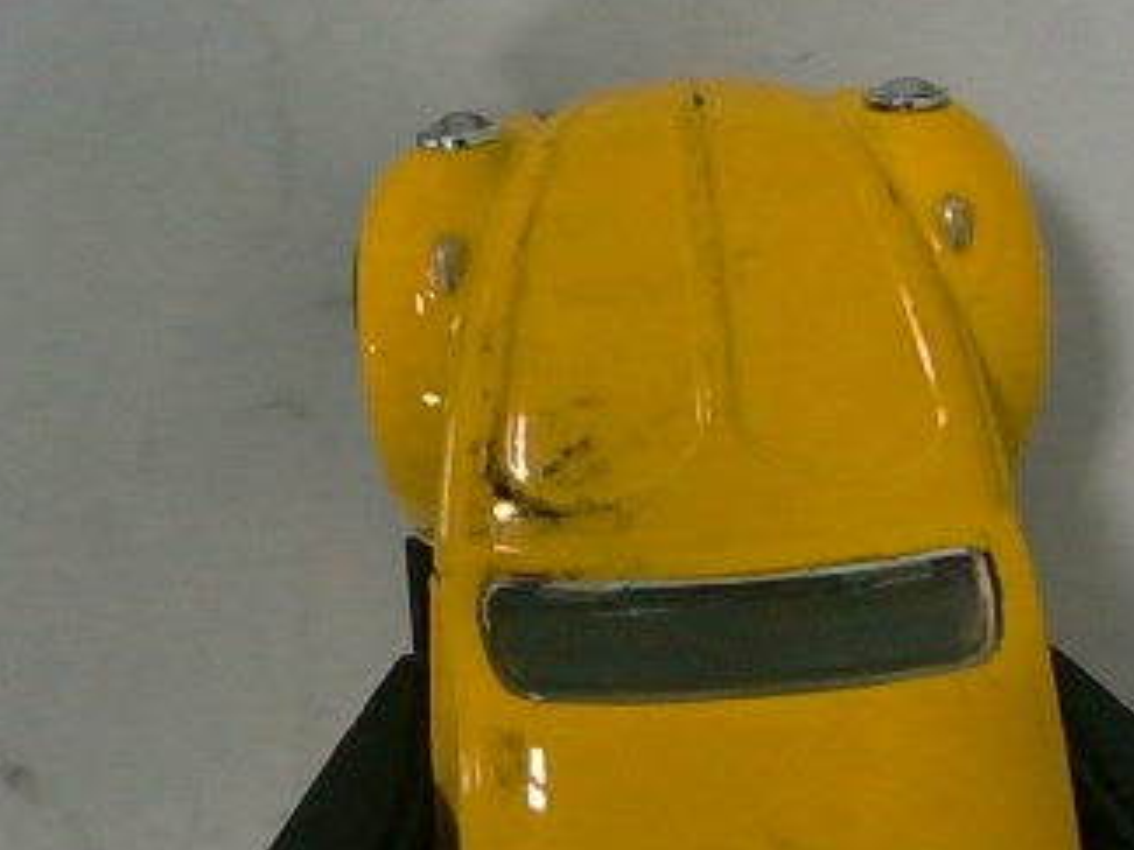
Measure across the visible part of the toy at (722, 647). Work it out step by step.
Actual size: about 3.5 cm
Endpoints: (433, 667), (1041, 626)
Apparent size = sqrt((1041 - 433)^2 + (667 - 626)^2) = 609 px
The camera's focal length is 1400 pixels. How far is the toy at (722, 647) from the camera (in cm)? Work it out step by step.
Depth = focal length * actual size / apparent size = 1400 * 3.5 / 609 = 8.0 cm
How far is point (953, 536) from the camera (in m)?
0.082
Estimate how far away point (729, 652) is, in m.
0.079
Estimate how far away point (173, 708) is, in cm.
10.8
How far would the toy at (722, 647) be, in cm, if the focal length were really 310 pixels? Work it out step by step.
Depth = focal length * actual size / apparent size = 310 * 3.5 / 609 = 1.8 cm
